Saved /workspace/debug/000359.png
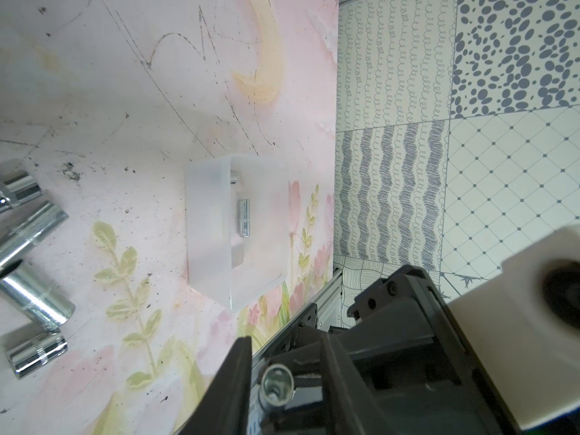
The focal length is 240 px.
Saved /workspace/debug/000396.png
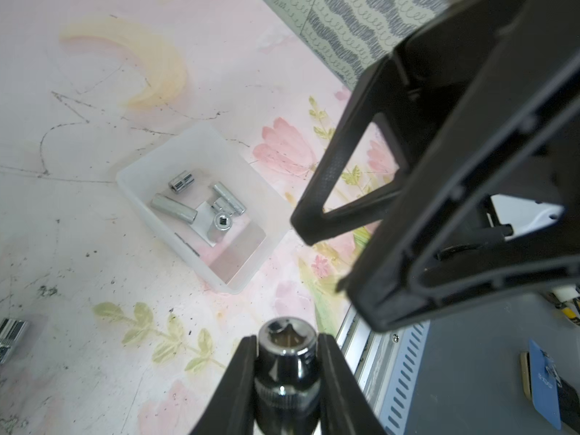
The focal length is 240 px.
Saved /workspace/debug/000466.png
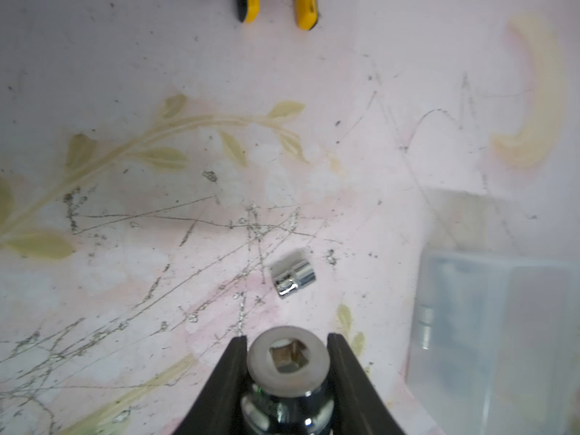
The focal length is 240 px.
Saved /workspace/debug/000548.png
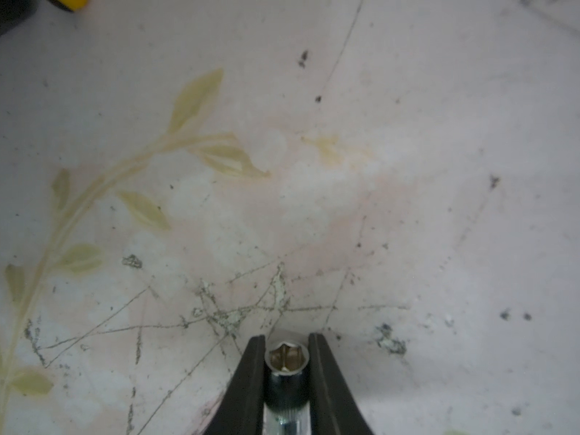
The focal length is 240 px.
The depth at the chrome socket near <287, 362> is 8.3 cm.
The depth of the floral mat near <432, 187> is 8.3 cm.
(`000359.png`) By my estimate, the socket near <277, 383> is 9.4 cm from the camera.
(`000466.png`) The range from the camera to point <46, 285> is 13.6 cm.
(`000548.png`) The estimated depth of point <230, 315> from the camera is 10.3 cm.
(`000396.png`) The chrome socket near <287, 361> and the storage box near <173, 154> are 24.6 cm apart.
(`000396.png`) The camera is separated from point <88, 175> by 26.1 cm.
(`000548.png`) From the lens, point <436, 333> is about 9.0 cm away.
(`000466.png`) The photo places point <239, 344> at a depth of 8.9 cm.
